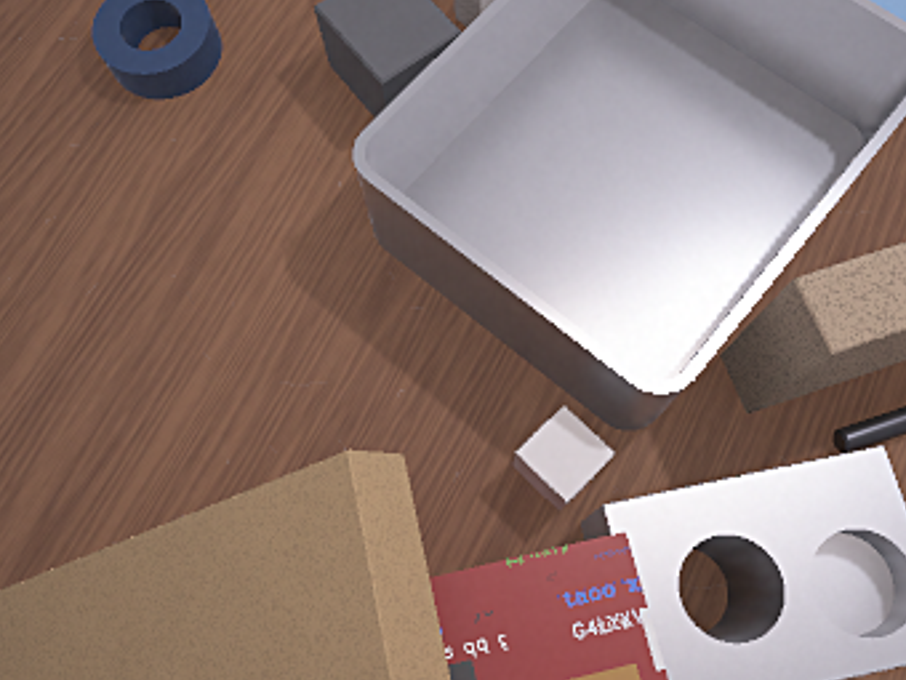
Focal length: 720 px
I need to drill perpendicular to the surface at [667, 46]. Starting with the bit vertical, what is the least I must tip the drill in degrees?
0

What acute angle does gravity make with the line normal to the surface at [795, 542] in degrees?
0

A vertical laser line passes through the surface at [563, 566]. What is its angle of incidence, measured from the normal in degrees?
0

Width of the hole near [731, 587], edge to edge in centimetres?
3.7

